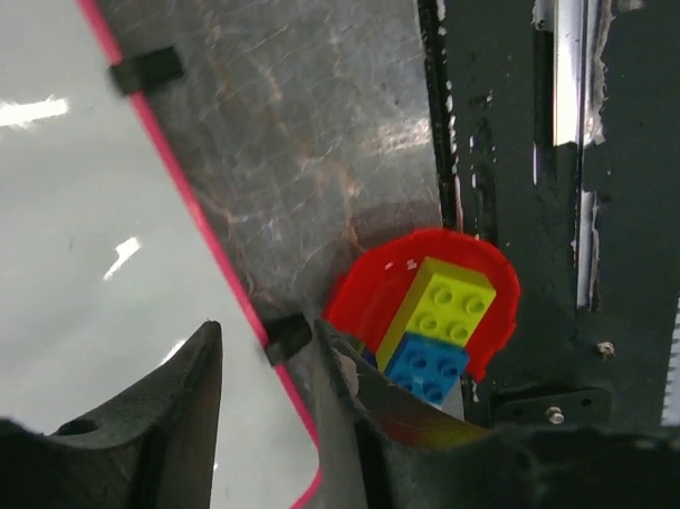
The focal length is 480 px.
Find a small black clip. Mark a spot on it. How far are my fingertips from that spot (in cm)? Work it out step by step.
Where the fingertips would meet: at (265, 330), depth ≈ 14.9 cm
Small black clip: at (151, 69), depth ≈ 20.3 cm
Ahead = object depth − fingertip depth = 20.3 − 14.9 = 5.4 cm
Right of the fingertips ≈ -4.9 cm
Down from the fingertips ≈ -10.3 cm
Distance = √(ahead² + right² + down²) = √(5.4² + (-4.9)² + (-10.3)²) = 12.6 cm
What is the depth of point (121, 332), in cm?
19.9
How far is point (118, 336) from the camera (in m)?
0.198
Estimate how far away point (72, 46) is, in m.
0.182
